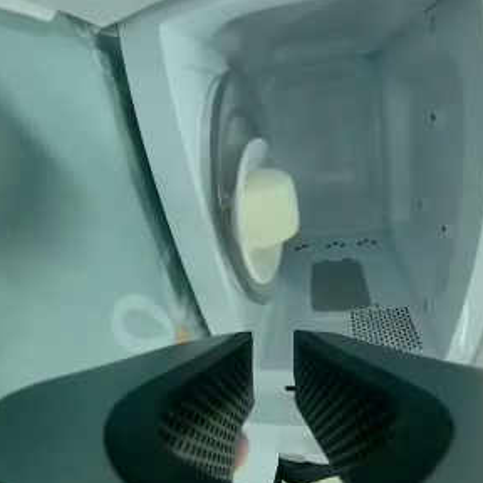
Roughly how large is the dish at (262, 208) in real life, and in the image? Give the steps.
Actual size ≈ 6.8 cm
Edge pixels: (261, 166), (273, 246)
Size in the image = √((273 - 261)² + (246 - 166)²) = 81 px
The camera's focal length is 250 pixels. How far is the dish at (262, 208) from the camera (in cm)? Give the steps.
Depth = focal length × actual size / size in the image = 250 × 6.8 / 81 = 21.0 cm
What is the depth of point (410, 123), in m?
0.262
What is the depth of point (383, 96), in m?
0.308
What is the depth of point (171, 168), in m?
0.151
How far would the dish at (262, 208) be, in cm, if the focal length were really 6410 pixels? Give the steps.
Depth = focal length × actual size / size in the image = 6410 × 6.8 / 81 = 538.1 cm
